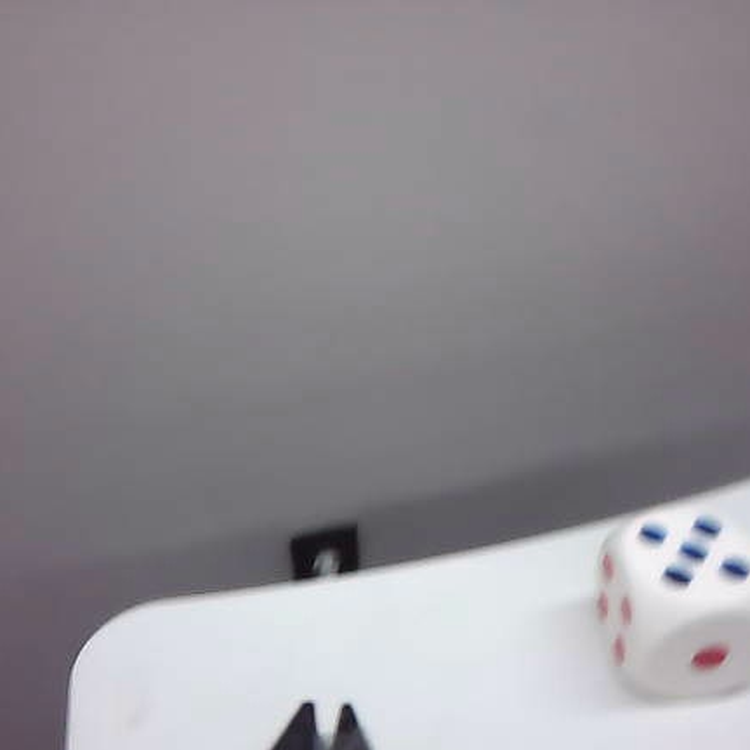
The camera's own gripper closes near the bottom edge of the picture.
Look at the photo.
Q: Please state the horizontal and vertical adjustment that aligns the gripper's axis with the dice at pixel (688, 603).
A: right: 0.164 m and down: 0.218 m
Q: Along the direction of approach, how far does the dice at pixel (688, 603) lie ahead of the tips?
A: 0.266 m
